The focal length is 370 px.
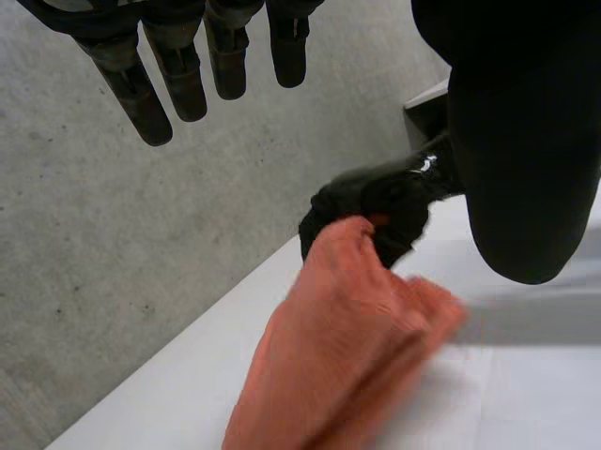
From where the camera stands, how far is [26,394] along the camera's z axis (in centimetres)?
50.2

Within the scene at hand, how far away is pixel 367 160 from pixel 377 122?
20.6cm

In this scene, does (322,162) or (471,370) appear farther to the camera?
(322,162)

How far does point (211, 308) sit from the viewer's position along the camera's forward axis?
72.7cm

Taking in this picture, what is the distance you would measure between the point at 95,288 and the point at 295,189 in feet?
1.828

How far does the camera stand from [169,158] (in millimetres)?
727

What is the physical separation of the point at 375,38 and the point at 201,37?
959mm

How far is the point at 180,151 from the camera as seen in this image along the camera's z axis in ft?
2.456

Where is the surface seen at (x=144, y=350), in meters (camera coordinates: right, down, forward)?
(-0.270, 0.210, 0.630)

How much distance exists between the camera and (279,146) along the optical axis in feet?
3.213

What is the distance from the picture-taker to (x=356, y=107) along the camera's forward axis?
132.6 centimetres

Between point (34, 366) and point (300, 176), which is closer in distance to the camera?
point (34, 366)

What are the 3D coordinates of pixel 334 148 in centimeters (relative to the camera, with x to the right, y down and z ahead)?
(10.6, -25.5, 117.9)

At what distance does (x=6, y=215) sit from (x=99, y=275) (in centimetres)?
15.2

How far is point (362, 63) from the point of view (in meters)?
1.418

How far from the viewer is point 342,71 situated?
129.0 centimetres

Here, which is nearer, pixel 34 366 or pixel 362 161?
pixel 34 366
